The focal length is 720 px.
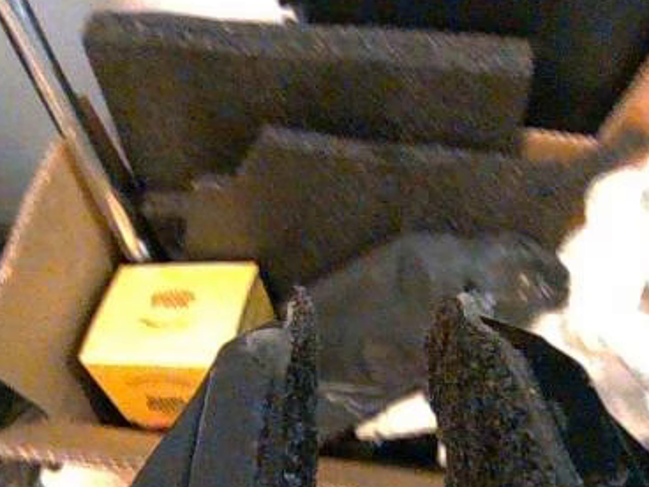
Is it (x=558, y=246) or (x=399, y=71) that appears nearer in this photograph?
(x=399, y=71)

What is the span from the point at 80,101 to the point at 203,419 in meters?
0.38

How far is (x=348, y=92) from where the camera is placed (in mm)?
368

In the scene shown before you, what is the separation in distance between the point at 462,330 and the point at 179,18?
1.019 ft

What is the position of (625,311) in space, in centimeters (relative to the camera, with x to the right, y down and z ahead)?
(14.9, 3.4, 35.4)

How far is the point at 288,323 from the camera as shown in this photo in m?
0.09

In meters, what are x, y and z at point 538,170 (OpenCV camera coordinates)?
(0.114, -0.039, 0.385)

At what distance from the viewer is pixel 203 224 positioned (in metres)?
0.42

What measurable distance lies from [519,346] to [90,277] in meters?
0.40

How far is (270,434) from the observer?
0.07 m

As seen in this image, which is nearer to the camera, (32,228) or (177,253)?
(32,228)

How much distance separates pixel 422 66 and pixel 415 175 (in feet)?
0.18

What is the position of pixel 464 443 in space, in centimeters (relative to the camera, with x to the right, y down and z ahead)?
(1.9, 2.7, 9.3)

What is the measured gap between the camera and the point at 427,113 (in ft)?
1.22

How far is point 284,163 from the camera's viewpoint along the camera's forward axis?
37.1cm

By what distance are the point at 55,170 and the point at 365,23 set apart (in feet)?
0.63

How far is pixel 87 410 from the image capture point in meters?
0.45

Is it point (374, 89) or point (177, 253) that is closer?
point (374, 89)

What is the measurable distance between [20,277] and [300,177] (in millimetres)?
160

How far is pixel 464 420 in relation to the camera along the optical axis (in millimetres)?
94

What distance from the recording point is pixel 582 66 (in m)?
0.37
